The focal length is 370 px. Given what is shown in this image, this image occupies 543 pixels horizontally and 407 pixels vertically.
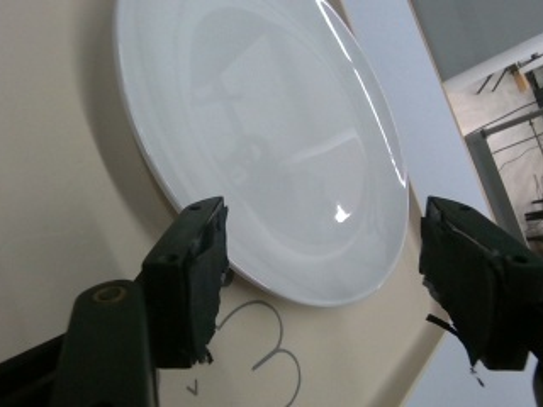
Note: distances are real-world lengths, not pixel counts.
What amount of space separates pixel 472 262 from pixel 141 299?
0.216 ft

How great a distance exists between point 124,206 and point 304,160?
107 mm

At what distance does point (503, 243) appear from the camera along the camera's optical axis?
0.074 m

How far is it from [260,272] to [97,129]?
0.082 m

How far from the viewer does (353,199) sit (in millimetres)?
233

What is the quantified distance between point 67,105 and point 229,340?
0.337 feet

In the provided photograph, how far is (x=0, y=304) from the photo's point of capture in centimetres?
10.2

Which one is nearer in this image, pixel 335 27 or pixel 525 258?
pixel 525 258

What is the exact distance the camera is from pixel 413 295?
0.253 meters

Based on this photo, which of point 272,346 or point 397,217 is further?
point 397,217

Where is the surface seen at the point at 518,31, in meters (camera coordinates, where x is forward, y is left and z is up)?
(1.666, -1.170, 0.816)

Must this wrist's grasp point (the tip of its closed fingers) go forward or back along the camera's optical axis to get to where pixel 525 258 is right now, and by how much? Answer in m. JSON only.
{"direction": "back", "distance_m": 0.043}

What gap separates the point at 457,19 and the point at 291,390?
84.93 inches

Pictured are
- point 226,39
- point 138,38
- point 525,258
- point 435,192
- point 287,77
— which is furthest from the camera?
point 435,192

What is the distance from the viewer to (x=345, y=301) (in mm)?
175

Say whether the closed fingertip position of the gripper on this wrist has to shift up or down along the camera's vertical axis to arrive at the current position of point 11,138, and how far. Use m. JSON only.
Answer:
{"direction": "up", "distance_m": 0.026}

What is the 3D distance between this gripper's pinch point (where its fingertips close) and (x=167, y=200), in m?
0.064

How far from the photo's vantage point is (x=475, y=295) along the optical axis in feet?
0.245

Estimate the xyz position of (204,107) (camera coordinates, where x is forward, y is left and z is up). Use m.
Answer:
(0.169, 0.030, 0.044)

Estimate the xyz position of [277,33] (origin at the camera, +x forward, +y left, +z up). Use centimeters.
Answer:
(22.5, -0.4, 10.4)

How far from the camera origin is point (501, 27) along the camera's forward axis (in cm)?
170.7

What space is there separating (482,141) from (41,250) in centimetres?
203.6

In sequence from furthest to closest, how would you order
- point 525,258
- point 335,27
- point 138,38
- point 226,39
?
point 335,27
point 226,39
point 138,38
point 525,258

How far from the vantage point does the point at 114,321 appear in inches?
2.30

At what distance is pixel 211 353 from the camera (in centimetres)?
13.8

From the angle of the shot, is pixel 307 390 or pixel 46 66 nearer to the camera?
pixel 46 66

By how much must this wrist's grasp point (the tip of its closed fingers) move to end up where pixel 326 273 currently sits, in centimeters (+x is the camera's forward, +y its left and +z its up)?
(8.1, -1.4, -3.1)
